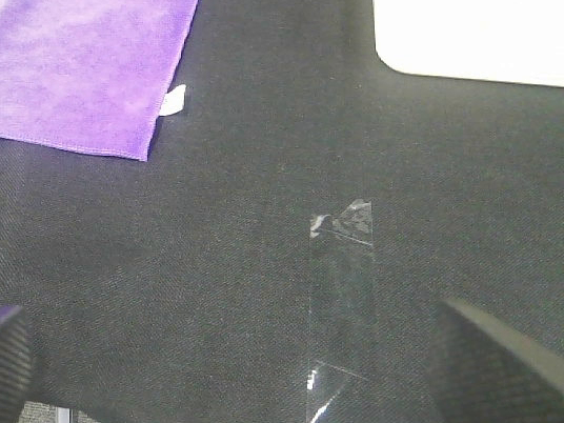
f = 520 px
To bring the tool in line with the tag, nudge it left.
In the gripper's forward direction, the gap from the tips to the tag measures 37.5 centimeters.
